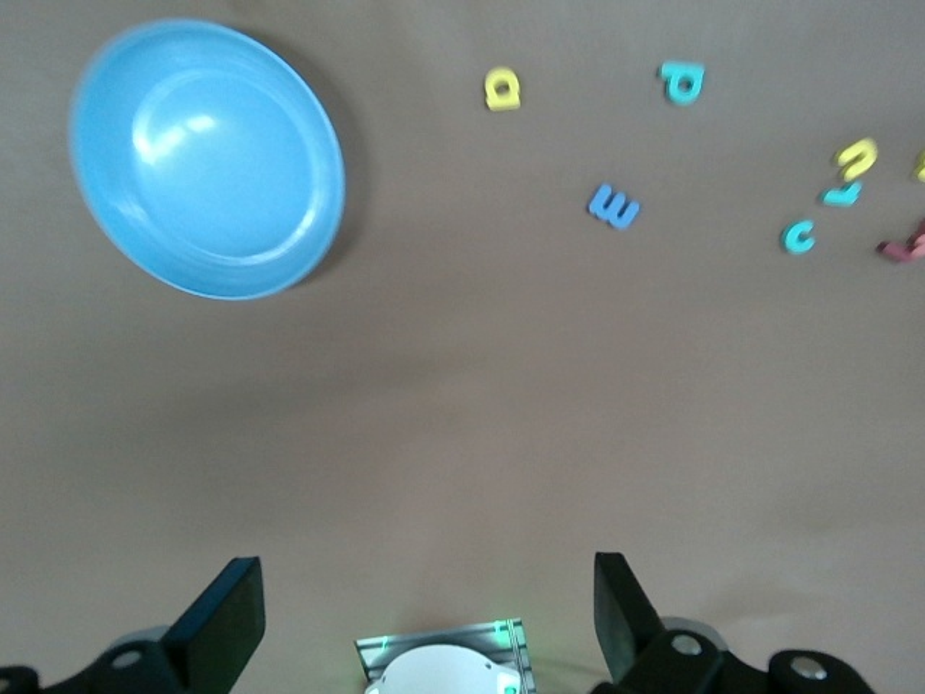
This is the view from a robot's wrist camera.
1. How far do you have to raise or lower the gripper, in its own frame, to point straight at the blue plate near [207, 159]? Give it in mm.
188 millimetres up
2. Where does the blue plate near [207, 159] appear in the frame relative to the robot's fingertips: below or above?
above
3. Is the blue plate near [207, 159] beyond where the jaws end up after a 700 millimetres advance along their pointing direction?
no
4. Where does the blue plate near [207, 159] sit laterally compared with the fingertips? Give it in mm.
192 millimetres left
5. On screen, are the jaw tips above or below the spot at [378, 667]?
above
